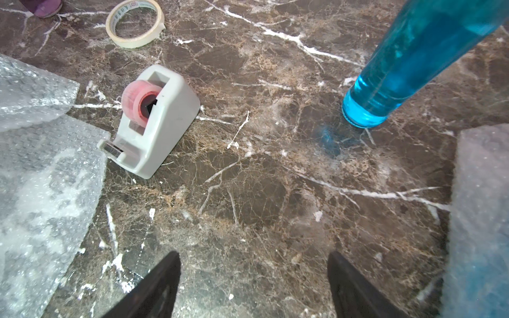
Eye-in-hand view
Q: Of the two upright gridlines in a rule-of-thirds overlay, which one, right or left, is more distant from the grey tape dispenser at pixel x=154, y=121?
A: right
Q: With only leftward moves allowed in the camera's view, which of the grey tape dispenser at pixel x=154, y=121 or the blue wine bottle at pixel x=412, y=60 should be moved to close the gap between them?
A: the blue wine bottle
Q: Applying a synthetic depth-of-field filter focused right near the lens, which would lose more detail, the blue wine bottle at pixel x=412, y=60 or the grey tape dispenser at pixel x=154, y=121?
A: the grey tape dispenser
Q: If a robot misplaced the blue wine bottle at pixel x=412, y=60 onto the pale tape roll at pixel x=134, y=23's location, which direction in the image fixes it, right or left?
A: right
Q: Which vertical rule-of-thirds line is the pale tape roll at pixel x=134, y=23 nearer to: right or left?
A: left
